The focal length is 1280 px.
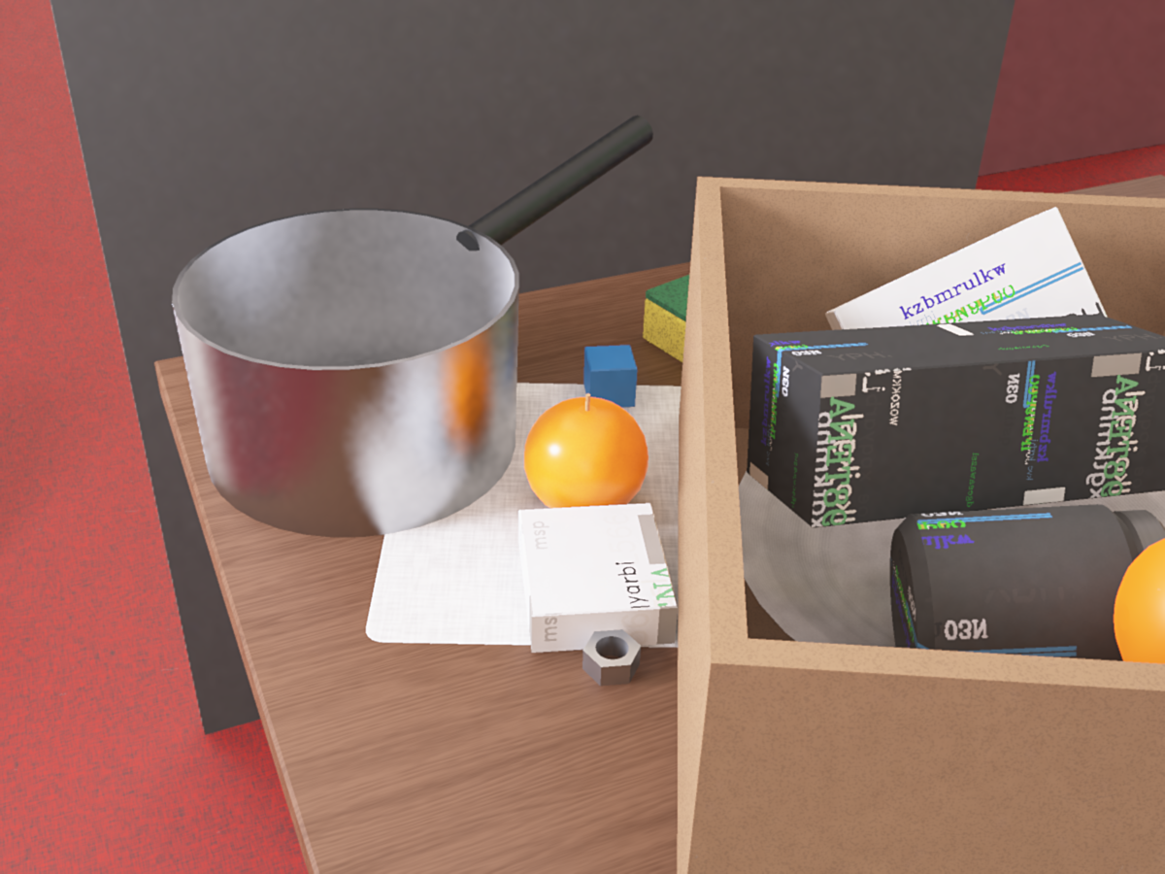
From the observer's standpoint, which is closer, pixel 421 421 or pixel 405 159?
pixel 421 421

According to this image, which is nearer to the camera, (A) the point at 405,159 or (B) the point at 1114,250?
(B) the point at 1114,250

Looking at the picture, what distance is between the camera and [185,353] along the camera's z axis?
2.368ft

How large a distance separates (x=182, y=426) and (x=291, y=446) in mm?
160

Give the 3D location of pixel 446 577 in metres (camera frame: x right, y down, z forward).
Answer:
(-0.076, 0.078, 0.710)

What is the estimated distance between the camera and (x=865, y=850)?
46.9 cm

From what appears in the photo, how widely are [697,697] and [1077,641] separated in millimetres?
163

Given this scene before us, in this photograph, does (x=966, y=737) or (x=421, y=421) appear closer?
(x=966, y=737)

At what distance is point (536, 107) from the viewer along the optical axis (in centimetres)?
118.8

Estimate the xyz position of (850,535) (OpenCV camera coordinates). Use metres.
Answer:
(0.144, 0.053, 0.688)

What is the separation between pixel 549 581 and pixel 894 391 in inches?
8.42

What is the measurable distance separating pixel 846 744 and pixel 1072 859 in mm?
104

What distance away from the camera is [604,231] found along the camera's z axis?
1292 millimetres

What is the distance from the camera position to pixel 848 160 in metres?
1.371

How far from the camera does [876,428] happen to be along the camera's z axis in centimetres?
55.6

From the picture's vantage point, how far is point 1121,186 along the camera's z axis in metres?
1.179

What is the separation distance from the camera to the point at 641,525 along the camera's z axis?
27.90 inches
